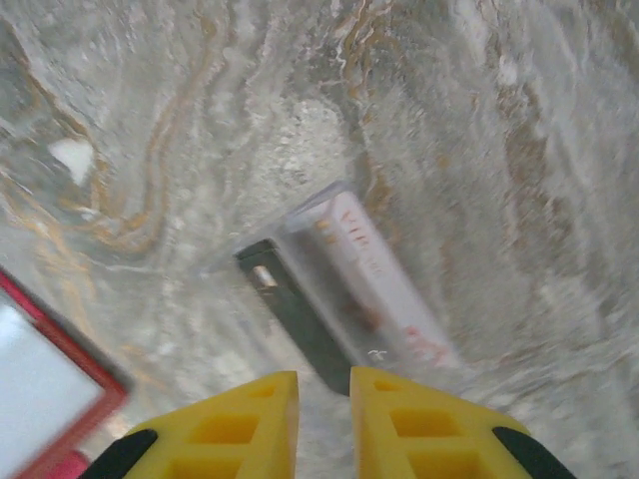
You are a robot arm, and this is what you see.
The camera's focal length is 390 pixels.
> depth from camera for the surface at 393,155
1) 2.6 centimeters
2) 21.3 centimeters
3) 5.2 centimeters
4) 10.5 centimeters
2) 21.3 centimeters
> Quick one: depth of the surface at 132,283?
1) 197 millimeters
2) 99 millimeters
1) 197 millimeters
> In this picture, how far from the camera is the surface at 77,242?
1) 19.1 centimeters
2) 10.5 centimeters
1) 19.1 centimeters
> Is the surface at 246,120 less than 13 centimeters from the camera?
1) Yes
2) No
2) No
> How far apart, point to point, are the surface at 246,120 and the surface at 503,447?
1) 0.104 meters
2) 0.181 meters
2) 0.181 meters
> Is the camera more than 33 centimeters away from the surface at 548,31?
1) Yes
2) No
2) No
